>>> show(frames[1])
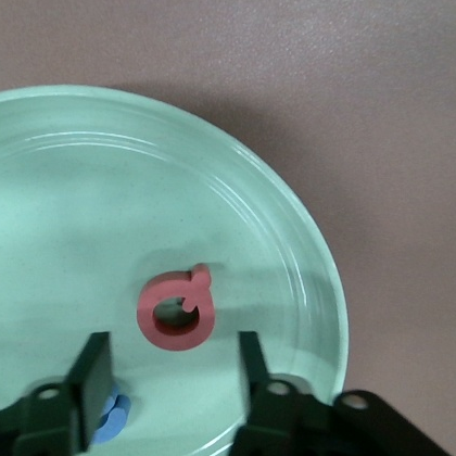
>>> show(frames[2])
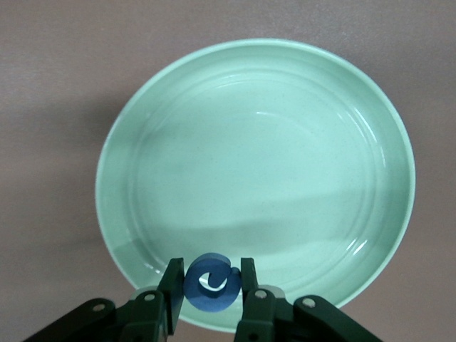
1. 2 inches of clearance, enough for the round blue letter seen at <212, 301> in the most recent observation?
yes
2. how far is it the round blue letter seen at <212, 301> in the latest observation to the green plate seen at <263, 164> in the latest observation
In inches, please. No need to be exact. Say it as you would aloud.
four inches
